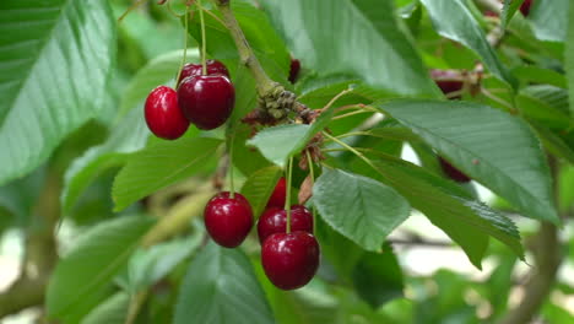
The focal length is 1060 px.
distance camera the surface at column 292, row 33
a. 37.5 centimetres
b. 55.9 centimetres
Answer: a
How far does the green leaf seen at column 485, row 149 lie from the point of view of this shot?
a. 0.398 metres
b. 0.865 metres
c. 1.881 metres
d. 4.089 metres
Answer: a
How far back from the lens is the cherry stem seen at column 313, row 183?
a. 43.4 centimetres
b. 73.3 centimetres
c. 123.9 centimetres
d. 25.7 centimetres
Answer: a
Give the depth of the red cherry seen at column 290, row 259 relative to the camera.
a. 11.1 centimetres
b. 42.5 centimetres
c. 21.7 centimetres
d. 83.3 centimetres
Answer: b
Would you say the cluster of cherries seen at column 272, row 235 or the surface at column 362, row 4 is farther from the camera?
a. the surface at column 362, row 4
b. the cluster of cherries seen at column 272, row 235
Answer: b
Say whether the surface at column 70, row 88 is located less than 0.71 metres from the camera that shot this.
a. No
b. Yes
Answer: b
